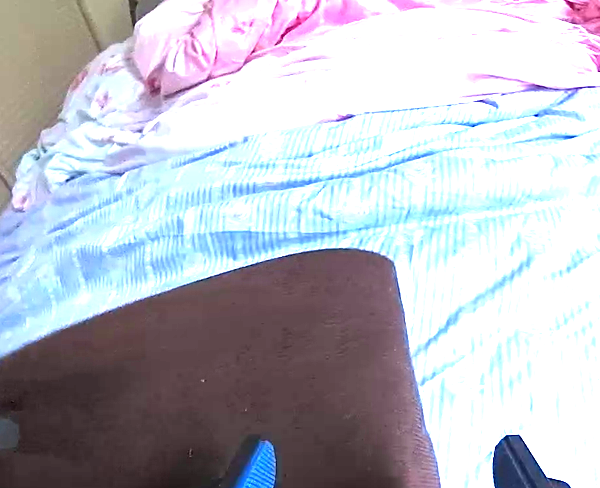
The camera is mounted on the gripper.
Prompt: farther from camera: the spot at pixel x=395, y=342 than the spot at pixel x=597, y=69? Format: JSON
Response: {"value": false}

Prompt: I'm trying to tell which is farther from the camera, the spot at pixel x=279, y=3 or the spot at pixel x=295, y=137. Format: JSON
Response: {"value": "spot at pixel x=279, y=3"}

